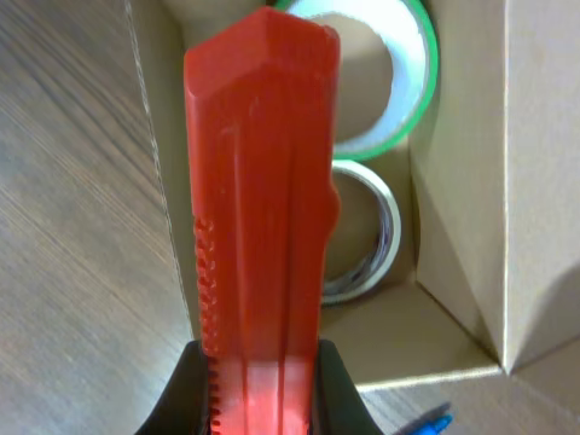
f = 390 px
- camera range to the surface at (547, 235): 179 mm.
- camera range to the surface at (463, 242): 204 mm.
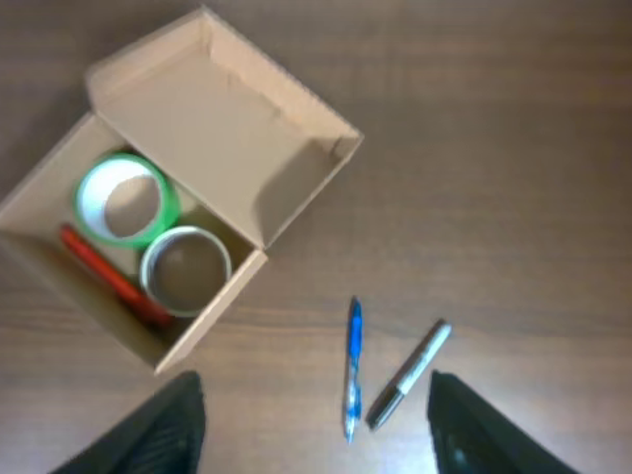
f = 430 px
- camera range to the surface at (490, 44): 513 mm.
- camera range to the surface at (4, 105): 473 mm.
